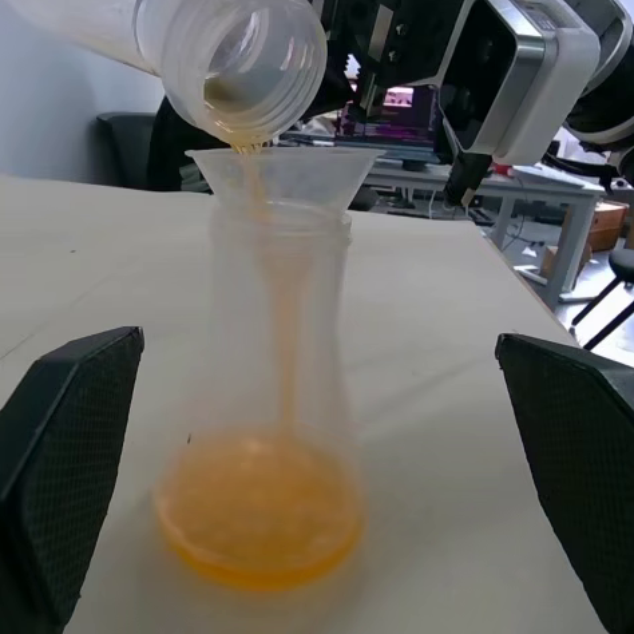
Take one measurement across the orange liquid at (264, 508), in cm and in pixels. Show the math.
True size ≈ 8.3 cm
Endpoints: (157, 508), (360, 508)
Size in pixels = 360 − 157 = 203 px
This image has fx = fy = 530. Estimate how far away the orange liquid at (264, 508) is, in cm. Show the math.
Distance = focal length × true size ÷ size in pixels = 530 × 8.3 ÷ 203 = 21.7 cm
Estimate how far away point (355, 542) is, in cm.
20.4
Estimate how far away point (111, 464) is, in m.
0.082
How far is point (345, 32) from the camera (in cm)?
18.8
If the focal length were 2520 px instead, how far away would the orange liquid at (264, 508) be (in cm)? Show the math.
Distance = focal length × true size ÷ size in pixels = 2520 × 8.3 ÷ 203 = 103.0 cm
